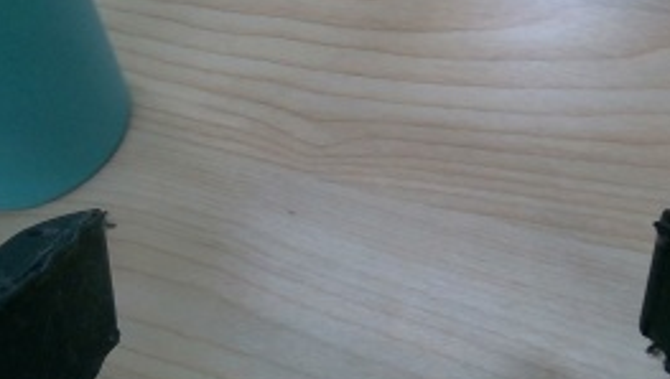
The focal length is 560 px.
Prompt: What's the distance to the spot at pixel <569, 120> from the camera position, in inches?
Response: It's 6.0 inches away.

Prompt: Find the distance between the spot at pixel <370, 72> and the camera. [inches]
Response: Depth: 6.6 inches.

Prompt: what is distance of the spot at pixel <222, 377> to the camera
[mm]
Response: The spot at pixel <222, 377> sits about 123 millimeters away.

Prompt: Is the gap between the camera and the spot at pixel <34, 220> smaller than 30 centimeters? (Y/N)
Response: Y

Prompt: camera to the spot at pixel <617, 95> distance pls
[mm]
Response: Its depth is about 157 millimeters.

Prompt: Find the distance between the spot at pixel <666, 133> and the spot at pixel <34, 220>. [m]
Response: About 0.171 meters apart.

